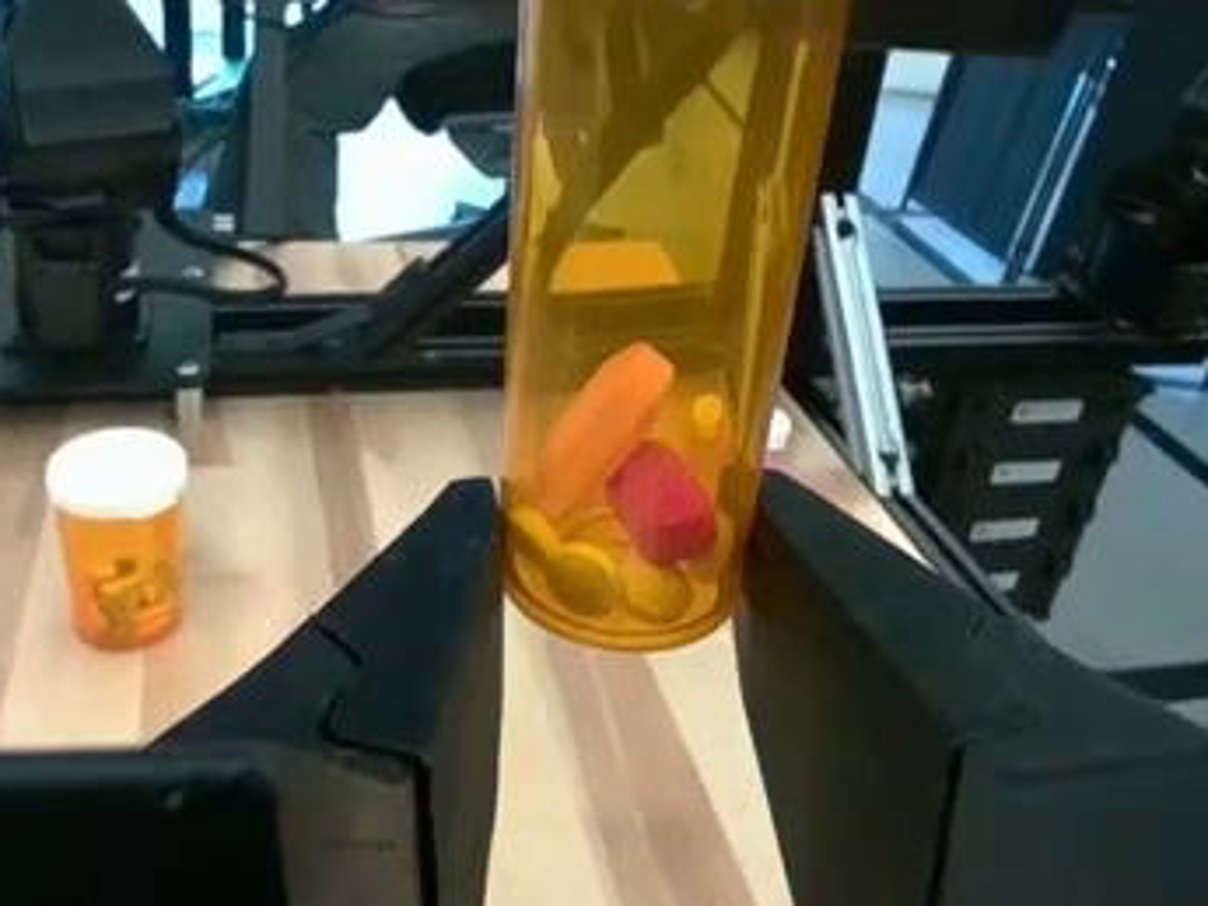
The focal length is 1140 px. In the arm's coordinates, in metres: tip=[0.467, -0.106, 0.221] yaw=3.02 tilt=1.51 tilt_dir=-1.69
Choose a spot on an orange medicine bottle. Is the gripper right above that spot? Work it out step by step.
Orange medicine bottle: at (663, 218)
Spot straight below the gripper: below the image
Error right in the image ≈ -0.002 m
Error up in the image ≈ -0.015 m, after correcting for the viewing angle (in raw pixels, the point is above the landing spot)
Image right, in the arm's axes = (cos(yaw), sin(yaw)) = (cos(3.02), sin(3.02)) = (-0.993, 0.121)
Image up, in the arm's axes = (-sin(yaw), cos(yaw)) = (-0.121, -0.993)
Move = error right · image right + error up · image up = -0.002 · (-0.993, 0.121) + (-0.015) · (-0.121, -0.993) = (0.004, 0.015) m
New position = tip + move = (0.467, -0.106) + (0.004, 0.015) = (0.471, -0.091) m
Distance to move = √(0.004² + 0.015²) = 0.016 m
Lined up (within 0.02 m)? 0.016 < 0.02, so yes
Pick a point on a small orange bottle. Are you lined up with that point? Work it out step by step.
Small orange bottle: at (117, 533)
Spot straight below the gripper: below the image
Error right in the image ≈ -0.126 m
Error up in the image ≈ 0.222 m
Image right, in the arm's axes = (cos(yaw), sin(yaw)) = (cos(3.02), sin(3.02)) = (-0.993, 0.121)
Image up, in the arm's axes = (-sin(yaw), cos(yaw)) = (-0.121, -0.993)
Move = error right · image right + error up · image up = -0.126 · (-0.993, 0.121) + 0.222 · (-0.121, -0.993) = (0.098, -0.236) m
New position = tip + move = (0.467, -0.106) + (0.098, -0.236) = (0.565, -0.342) m
Distance to move = √(0.098² + (-0.236)²) = 0.256 m
Lined up (within 0.02 m)? 0.256 ≥ 0.02, so no
